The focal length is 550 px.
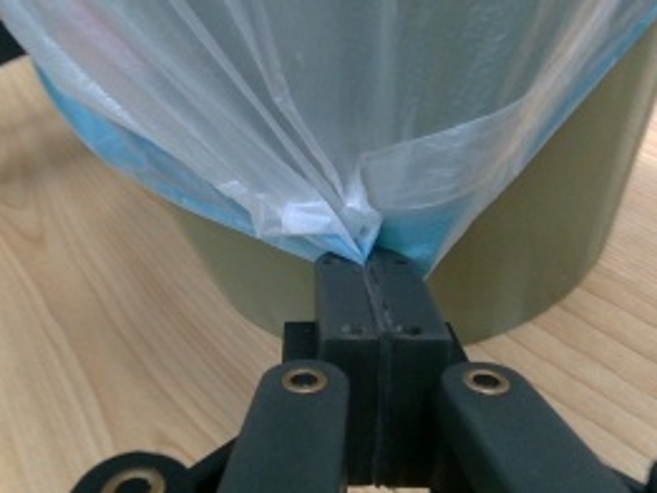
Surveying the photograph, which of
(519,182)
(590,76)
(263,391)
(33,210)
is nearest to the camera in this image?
(263,391)

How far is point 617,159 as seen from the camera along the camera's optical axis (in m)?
0.145

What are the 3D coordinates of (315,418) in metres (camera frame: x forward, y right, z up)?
(0.062, -0.001, -0.020)

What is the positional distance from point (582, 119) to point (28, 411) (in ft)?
0.623

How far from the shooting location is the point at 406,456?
0.266 ft

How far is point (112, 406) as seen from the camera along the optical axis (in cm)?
17.8

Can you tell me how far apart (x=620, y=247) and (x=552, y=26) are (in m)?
0.126

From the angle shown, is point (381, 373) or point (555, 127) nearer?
point (381, 373)

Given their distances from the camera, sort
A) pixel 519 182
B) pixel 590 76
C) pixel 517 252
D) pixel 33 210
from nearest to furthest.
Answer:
pixel 590 76 → pixel 519 182 → pixel 517 252 → pixel 33 210

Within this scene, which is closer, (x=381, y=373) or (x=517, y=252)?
(x=381, y=373)

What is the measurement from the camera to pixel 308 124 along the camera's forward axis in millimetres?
95

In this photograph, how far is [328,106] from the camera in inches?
3.64

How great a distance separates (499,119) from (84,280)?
19.4 cm

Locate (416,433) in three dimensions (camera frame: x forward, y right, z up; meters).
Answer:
(0.080, 0.013, -0.028)

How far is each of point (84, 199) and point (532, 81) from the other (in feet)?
0.809

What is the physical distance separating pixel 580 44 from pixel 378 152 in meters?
0.036

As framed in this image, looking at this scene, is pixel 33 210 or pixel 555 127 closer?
pixel 555 127

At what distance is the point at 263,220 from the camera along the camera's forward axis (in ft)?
0.358

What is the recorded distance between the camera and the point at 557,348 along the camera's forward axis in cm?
16.4

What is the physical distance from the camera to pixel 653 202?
20.1 centimetres

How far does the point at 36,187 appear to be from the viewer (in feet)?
0.986

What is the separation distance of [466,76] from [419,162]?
0.016 metres

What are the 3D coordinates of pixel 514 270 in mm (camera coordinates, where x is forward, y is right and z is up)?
(153, 51, -7)
